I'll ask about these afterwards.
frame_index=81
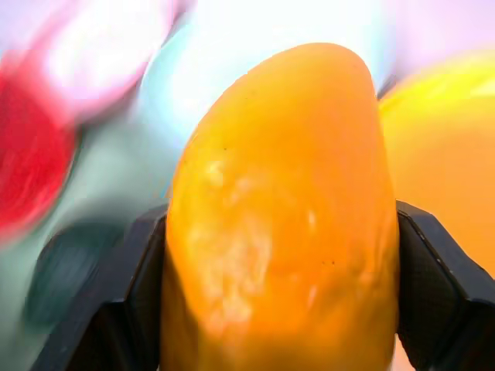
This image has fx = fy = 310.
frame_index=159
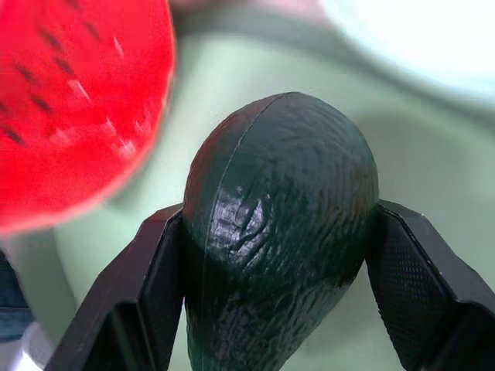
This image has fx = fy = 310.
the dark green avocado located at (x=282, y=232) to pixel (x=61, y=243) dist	6 inches.
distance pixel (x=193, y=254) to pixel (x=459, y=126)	4 inches.
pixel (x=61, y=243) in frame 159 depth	7 inches.
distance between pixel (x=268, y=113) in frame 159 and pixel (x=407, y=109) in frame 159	3 inches.
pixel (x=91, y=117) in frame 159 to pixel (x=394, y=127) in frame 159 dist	5 inches.
